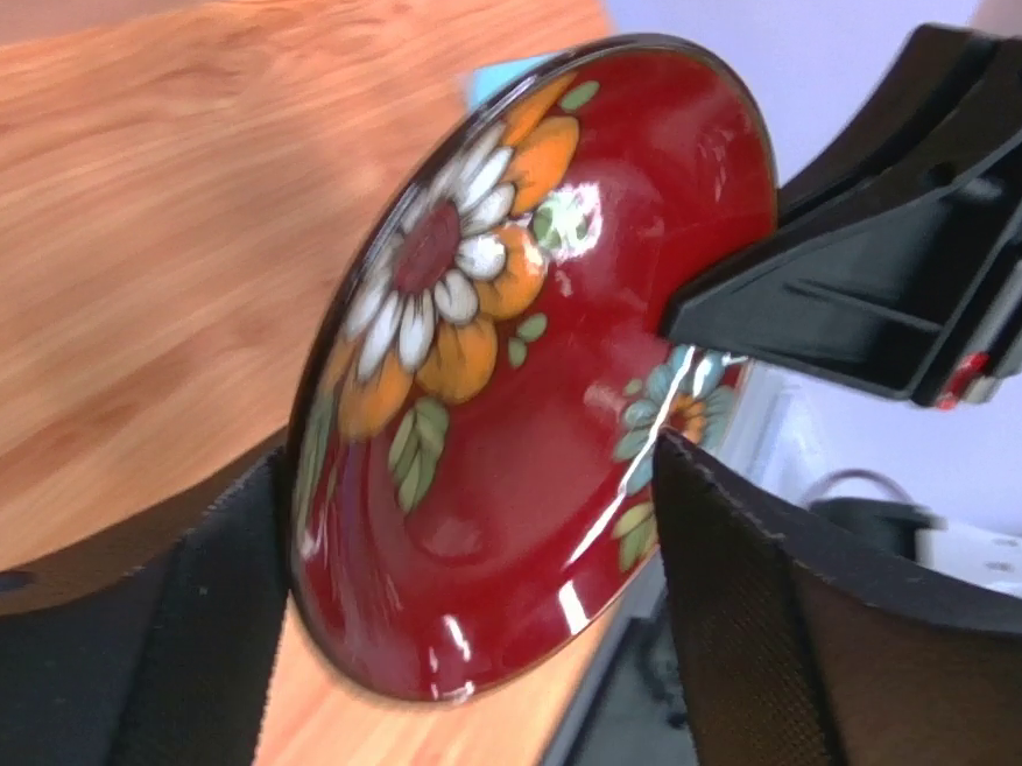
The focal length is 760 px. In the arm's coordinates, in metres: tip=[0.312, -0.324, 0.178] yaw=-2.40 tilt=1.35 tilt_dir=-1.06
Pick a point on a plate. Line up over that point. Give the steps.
Plate: pixel (499, 381)
Spot straight below the gripper: (434, 459)
Gap right in the picture: about 0.012 m
Gap up in the picture: about 0.019 m
Picture right, in the arm's axes = (cos(yaw), sin(yaw)) = (cos(-2.40), sin(-2.40)) = (-0.737, -0.675)
Picture up, in the arm's axes = (-sin(yaw), cos(yaw)) = (0.675, -0.737)
Move = gap right * picture right + gap up * picture up = 0.012 * (-0.737, -0.675) + 0.019 * (0.675, -0.737) = (0.004, -0.022) m
Goal = tip + move = (0.312, -0.324) + (0.004, -0.022) = (0.316, -0.346) m
Length of the move = sqrt(0.004^2 + (-0.022)^2) = 0.022 m
Lined up already (within 0.02 m)? 0.022 >= 0.02, so no
